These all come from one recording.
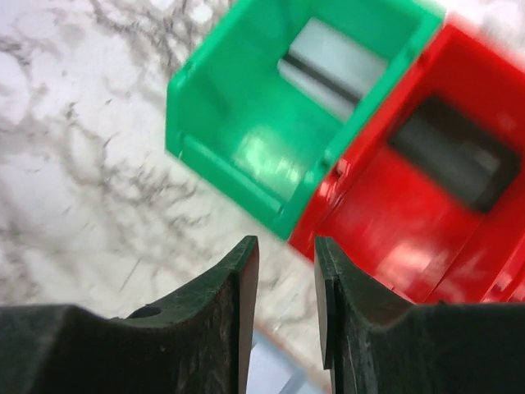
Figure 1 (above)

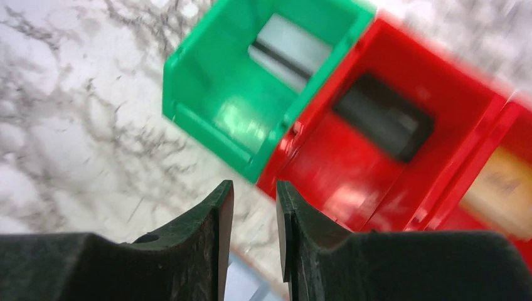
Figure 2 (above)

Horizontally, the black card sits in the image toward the right.
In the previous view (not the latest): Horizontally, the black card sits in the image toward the right.
